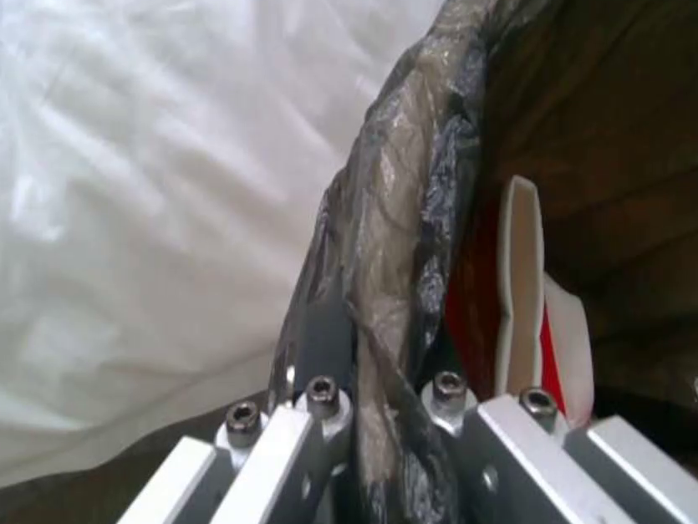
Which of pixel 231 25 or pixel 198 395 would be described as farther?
pixel 198 395

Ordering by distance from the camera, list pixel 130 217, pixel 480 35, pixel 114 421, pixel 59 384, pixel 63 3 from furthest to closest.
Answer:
1. pixel 114 421
2. pixel 59 384
3. pixel 130 217
4. pixel 63 3
5. pixel 480 35

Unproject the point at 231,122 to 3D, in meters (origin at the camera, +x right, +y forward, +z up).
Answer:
(-0.076, 0.262, 0.068)

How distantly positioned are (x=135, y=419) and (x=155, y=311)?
106mm

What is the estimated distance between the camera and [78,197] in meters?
0.247

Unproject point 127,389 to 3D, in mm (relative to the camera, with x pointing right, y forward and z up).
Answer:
(-179, 316, -78)

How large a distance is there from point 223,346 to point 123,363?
0.076 meters

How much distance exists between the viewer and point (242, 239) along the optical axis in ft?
0.958

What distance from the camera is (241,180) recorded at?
0.276 meters

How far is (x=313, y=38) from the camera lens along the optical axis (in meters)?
0.264

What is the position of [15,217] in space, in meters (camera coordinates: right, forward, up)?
(-0.208, 0.240, 0.021)

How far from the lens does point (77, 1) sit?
220mm

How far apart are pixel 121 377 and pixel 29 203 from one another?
0.389 ft

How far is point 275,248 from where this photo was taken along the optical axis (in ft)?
0.998

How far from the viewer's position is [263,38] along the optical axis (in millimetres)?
254

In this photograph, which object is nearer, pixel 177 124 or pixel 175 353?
pixel 177 124

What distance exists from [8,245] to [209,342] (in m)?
0.142

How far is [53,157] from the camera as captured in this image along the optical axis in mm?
236

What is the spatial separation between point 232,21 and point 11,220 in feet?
0.546

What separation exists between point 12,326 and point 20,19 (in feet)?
0.494

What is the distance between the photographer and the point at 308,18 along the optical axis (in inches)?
10.18

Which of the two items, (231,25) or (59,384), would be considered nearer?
(231,25)

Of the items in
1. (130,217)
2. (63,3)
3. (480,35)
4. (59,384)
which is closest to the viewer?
(480,35)
